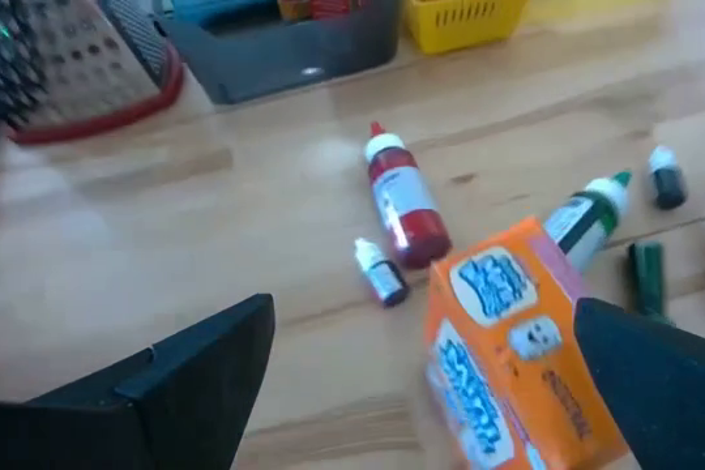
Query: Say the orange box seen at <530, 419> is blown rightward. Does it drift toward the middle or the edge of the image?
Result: the edge
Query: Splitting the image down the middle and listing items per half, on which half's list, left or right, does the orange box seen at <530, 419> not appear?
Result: left
